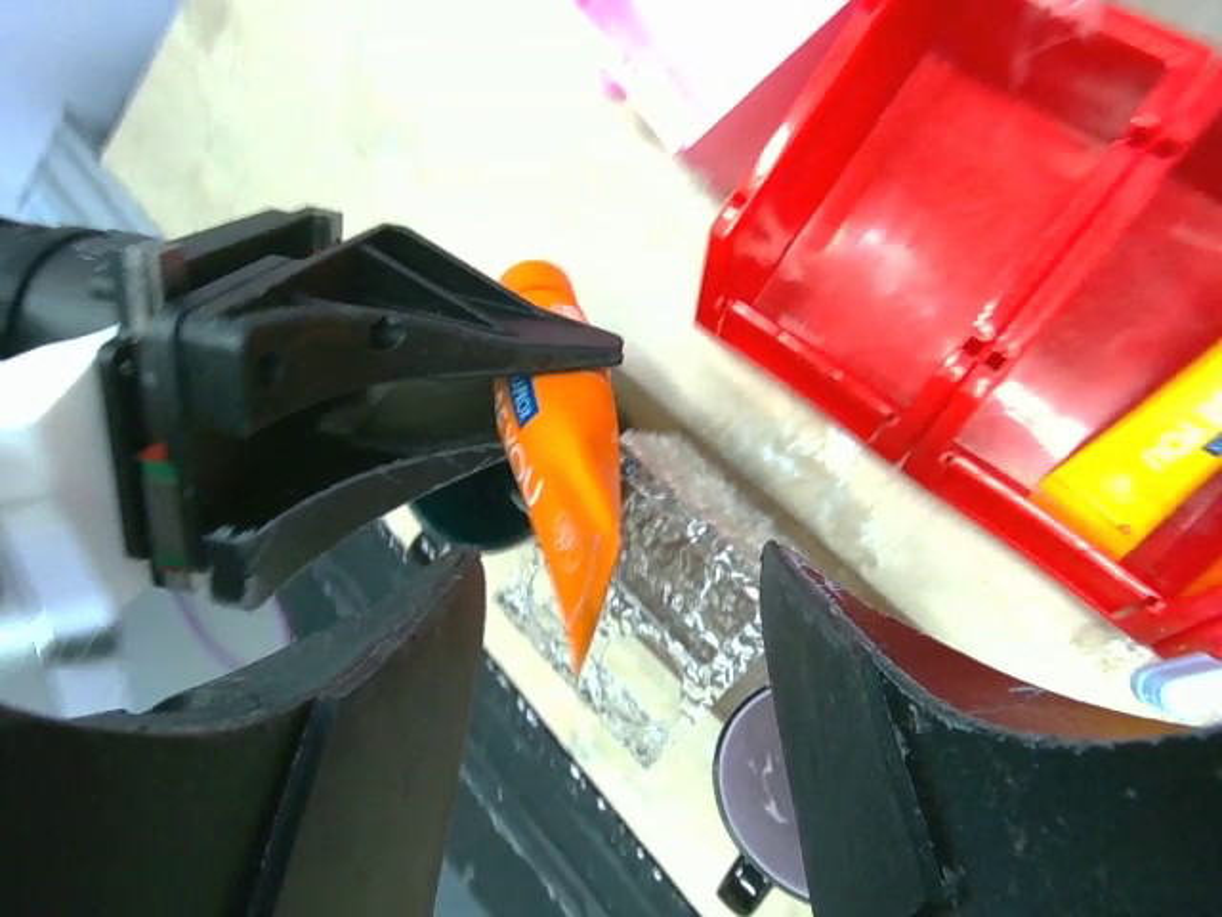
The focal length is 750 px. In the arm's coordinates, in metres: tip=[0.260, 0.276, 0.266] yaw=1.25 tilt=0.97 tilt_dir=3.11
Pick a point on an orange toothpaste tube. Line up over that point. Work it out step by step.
Orange toothpaste tube: at (558, 421)
Where the gripper would land: (814, 520)
Error right in the image ≈ -0.031 m
Error up in the image ≈ 0.032 m
Image right, in the arm's axes = (cos(yaw), sin(yaw)) = (cos(1.25), sin(1.25)) = (0.315, 0.949)
Image up, in the arm's axes = (-sin(yaw), cos(yaw)) = (-0.949, 0.315)
Move = error right × image right + error up × image up = -0.031 × (0.315, 0.949) + 0.032 × (-0.949, 0.315) = (-0.040, -0.019) m
Target = tip + move = (0.260, 0.276) + (-0.040, -0.019) = (0.220, 0.257) m
Length of the move = √((-0.040)² + (-0.019)²) = 0.044 m
Lined up before the move (within 0.02 m)? 0.044 ≥ 0.02, so no
